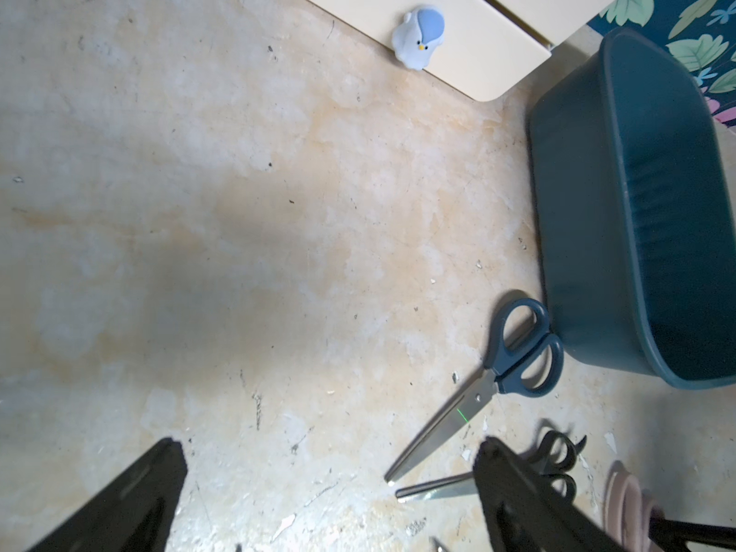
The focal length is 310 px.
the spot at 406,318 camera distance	200mm.
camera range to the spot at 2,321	108mm.
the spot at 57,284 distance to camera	118mm.
